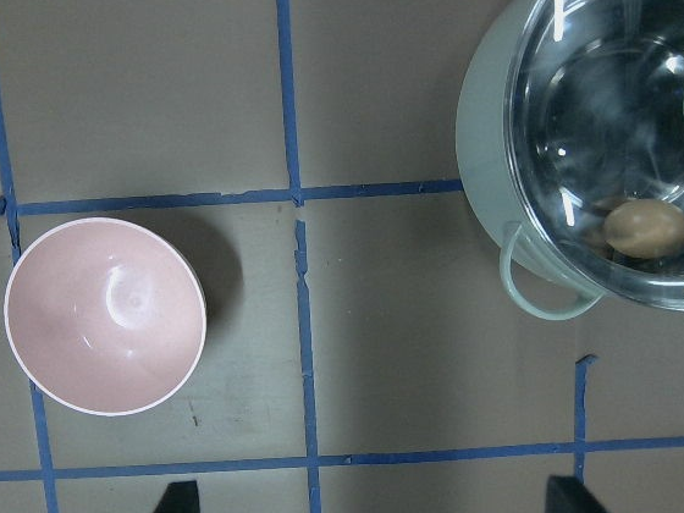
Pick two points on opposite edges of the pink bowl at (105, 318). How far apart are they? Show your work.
Real span ≈ 14.8 cm
Opposite edges: (32, 244), (178, 389)
Apparent span = sqrt((178 - 32)^2 + (389 - 244)^2) = 206 px
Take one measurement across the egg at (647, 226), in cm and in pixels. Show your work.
Real span ≈ 3.8 cm
Opposite edges: (647, 199), (647, 258)
Apparent span = 258 - 199 = 59 px
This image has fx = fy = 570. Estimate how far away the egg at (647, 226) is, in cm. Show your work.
Depth = focal length * real span / apparent span = 570 * 3.8 / 59 = 36.7 cm
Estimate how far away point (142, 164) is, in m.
0.465
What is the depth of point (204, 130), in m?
0.461
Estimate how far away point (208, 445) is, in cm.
50.8
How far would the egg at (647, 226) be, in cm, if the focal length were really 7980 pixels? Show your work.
Depth = focal length * real span / apparent span = 7980 * 3.8 / 59 = 514.0 cm
